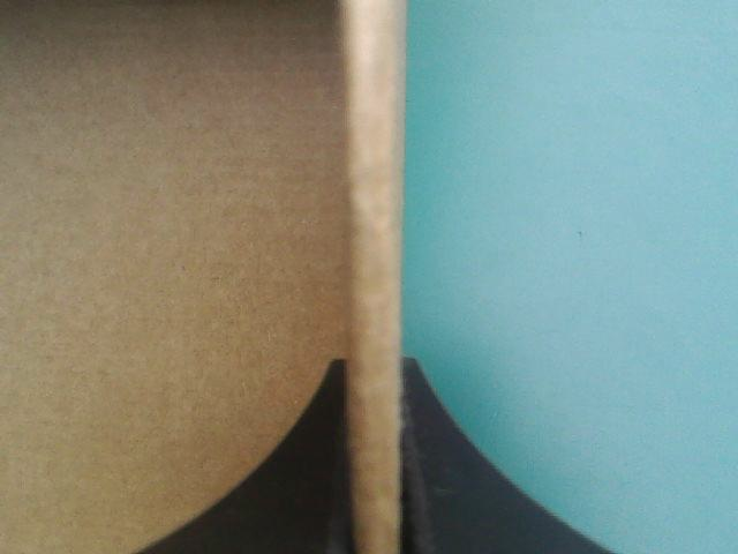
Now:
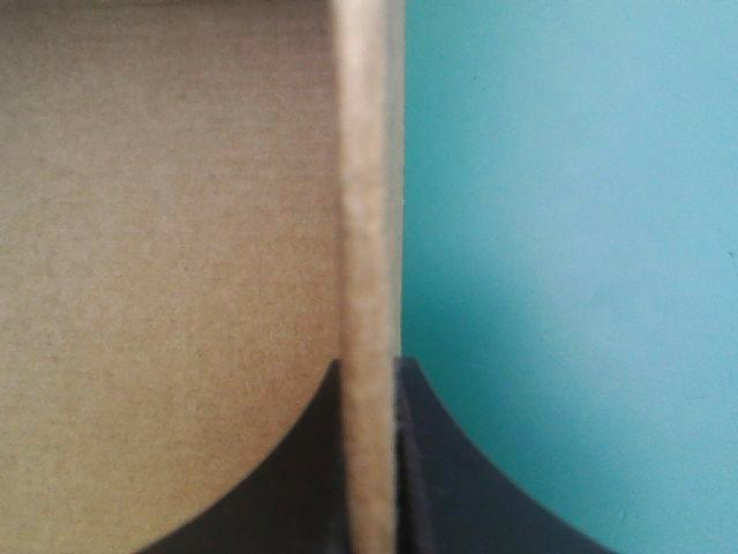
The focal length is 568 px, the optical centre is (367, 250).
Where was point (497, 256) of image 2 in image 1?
[420, 230]
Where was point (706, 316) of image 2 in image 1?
[562, 274]
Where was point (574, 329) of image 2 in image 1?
[472, 283]
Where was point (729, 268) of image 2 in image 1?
[580, 241]
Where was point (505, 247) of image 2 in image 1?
[426, 224]
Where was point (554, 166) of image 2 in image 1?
[465, 167]
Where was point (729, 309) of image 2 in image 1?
[578, 269]
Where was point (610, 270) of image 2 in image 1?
[499, 241]
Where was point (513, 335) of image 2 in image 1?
[428, 287]
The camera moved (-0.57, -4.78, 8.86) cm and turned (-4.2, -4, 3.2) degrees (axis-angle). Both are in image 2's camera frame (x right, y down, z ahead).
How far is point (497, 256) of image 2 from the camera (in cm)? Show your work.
Same point in image 1: (420, 230)
Lens distortion: small
Corrected for the turn = (420, 230) rotated by (4.2, 4, -3.2) degrees = (458, 184)
Parallax in y = 184 − 256 = -72 px
Pixels from centre = 184 − 250 = -66 px
Depth = (focal length × move down − pixels from centre × move ahead) / parallax = (568 × (-4.78) − (-66) × 8.86) / (-72) = (-2715.04 − (-584.76)) / (-72) = -2130.28 / (-72) = 29.6 cm
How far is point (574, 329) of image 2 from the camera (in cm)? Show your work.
Same point in image 1: (472, 283)
Lens distortion: small
Corrected for the turn = (472, 283) rotated by (4.2, 4, -3.2) degrees = (514, 234)
Parallax in y = 234 − 329 = -95 px
Pixels from centre = 234 − 250 = -16 px
Depth = (focal length × move down − pixels from centre × move ahead) / parallax = (568 × (-4.78) − (-16) × 8.86) / (-95) = (-2715.04 − (-141.76)) / (-95) = -2573.28 / (-95) = 27.1 cm
